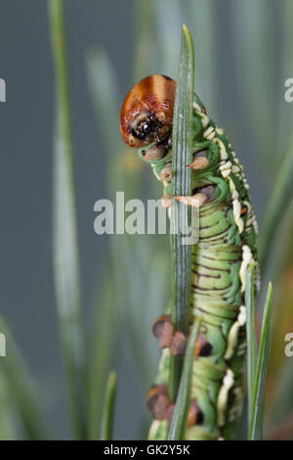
- which one is more distant the long green pine needle at (181,190) or pixel (202,362)
Format: JSON
- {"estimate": "pixel (202,362)"}
- How far is it from the caterpillar at (208,260) over to the long green pine needle at (181,190) (millimeters)? Format: JSON
- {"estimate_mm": 18}
- How far back from the lens is the caterpillar at (208,260) (millimeters)? Format: JSON
- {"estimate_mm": 90}
